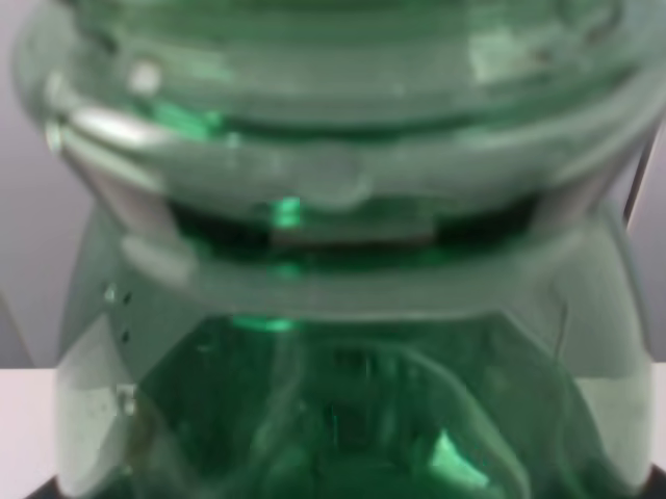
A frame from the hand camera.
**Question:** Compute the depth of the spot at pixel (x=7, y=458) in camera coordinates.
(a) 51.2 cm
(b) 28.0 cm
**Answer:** (b) 28.0 cm

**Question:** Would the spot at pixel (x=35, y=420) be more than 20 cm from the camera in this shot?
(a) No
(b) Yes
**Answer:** (b) Yes

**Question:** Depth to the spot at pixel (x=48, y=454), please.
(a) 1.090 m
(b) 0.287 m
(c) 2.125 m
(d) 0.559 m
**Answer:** (b) 0.287 m

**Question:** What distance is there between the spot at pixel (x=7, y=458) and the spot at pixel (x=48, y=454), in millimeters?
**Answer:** 16 mm

